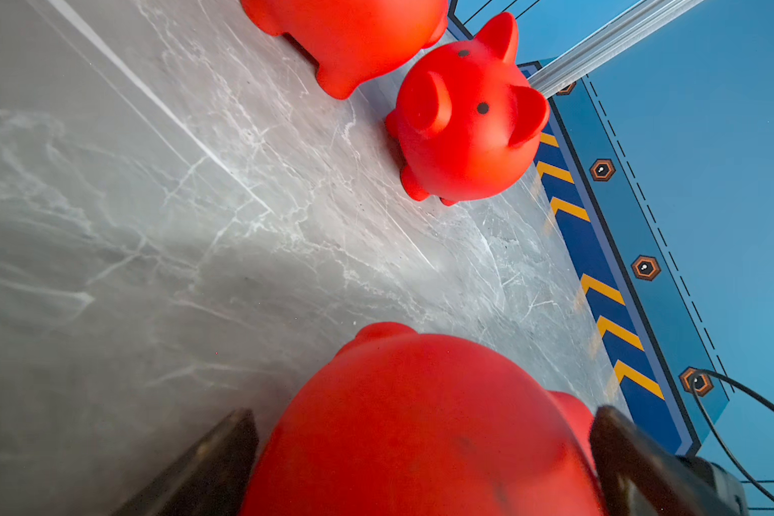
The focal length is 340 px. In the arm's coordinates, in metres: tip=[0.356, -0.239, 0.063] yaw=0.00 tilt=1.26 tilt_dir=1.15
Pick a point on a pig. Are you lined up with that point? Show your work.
Pig: at (467, 118)
Spot straight below the gripper: (425, 427)
Error right in the image ≈ 0.037 m
Error up in the image ≈ 0.157 m
Image right, in the arm's axes = (cos(yaw), sin(yaw)) = (cos(0.00), sin(0.00)) = (1.000, 0.000)
Image up, in the arm's axes = (-sin(yaw), cos(yaw)) = (0.000, 1.000)
Move = error right × image right + error up × image up = 0.037 × (1.000, 0.000) + 0.157 × (0.000, 1.000) = (0.037, 0.157) m
Goal = tip + move = (0.356, -0.239) + (0.037, 0.157) = (0.393, -0.082) m
Length of the move = √(0.037² + 0.157²) = 0.161 m
Lined up (within 0.02 m)? 0.161 ≥ 0.02, so no
